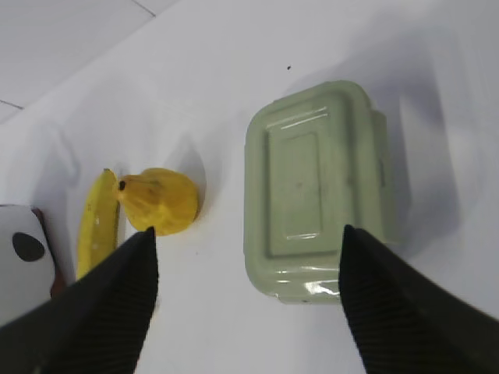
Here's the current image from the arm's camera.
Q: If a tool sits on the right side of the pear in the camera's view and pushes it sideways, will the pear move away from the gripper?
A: yes
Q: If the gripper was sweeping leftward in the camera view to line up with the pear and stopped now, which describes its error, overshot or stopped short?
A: stopped short
